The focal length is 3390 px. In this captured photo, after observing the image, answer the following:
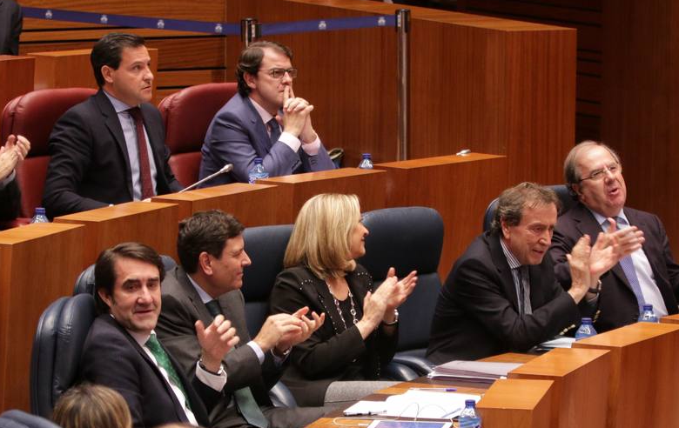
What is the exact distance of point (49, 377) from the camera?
26.9 ft

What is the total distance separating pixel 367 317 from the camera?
9.79 metres

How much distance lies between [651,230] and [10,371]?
277cm

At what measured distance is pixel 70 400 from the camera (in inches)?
261

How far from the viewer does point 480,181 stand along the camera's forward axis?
1247 cm

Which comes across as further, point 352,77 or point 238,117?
point 352,77

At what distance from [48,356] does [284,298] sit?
1.68 m

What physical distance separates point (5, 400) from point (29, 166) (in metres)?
3.42

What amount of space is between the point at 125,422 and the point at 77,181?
5.32 m

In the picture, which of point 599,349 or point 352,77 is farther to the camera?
point 352,77

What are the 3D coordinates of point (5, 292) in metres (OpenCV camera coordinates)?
(-0.89, 0.21, 9.06)

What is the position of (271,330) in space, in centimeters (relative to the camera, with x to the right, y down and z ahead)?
(-18, 31, 911)

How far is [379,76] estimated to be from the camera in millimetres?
15727

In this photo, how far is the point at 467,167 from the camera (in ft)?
40.5

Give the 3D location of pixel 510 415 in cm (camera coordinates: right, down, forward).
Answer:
(38, 45, 755)

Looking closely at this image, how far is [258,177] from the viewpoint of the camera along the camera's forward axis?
39.5 ft

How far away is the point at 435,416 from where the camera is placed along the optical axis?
8.56 meters

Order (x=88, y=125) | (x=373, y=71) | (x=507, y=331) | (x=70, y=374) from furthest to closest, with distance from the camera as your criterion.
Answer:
(x=373, y=71)
(x=88, y=125)
(x=507, y=331)
(x=70, y=374)

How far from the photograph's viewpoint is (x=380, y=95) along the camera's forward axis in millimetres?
15741

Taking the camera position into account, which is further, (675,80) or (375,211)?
(675,80)

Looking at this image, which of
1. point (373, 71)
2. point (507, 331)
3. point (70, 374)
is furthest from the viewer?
point (373, 71)

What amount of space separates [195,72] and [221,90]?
16.7 feet

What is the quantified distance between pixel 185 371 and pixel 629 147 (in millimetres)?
10416
